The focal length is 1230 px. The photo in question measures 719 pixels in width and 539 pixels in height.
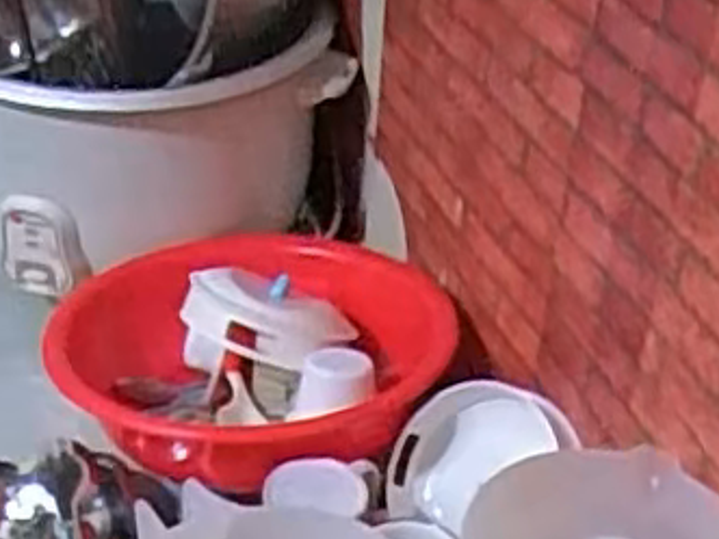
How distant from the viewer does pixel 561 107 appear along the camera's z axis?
3.089 ft

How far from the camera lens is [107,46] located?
1202 millimetres

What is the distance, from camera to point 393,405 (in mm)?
1009

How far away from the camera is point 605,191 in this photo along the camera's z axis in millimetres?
887

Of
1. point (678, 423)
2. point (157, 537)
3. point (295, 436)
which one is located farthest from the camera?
point (295, 436)

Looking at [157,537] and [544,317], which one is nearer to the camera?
[157,537]

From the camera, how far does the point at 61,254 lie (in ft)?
3.768

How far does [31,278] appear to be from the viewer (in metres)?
1.211

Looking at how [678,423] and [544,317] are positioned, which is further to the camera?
[544,317]

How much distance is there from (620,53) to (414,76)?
14.26 inches

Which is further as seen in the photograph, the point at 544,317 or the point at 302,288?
the point at 302,288

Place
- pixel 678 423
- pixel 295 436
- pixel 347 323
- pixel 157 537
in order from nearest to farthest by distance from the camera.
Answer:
1. pixel 157 537
2. pixel 678 423
3. pixel 295 436
4. pixel 347 323

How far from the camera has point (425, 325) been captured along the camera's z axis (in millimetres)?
1176

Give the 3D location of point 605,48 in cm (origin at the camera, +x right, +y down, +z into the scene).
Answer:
(17.4, -15.6, 87.6)

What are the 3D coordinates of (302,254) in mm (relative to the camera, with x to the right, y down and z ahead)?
(-57, -15, 1226)

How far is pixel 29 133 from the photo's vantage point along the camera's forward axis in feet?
3.580

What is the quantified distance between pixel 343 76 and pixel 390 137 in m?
0.080

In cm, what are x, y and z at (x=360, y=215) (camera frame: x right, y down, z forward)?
(0.1, -6.3, 143.7)

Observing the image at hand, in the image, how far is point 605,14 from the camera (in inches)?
35.51

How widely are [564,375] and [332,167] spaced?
1.654ft

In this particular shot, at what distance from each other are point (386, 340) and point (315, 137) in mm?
265

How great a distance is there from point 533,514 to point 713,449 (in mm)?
128

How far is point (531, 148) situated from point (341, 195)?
1.619 feet
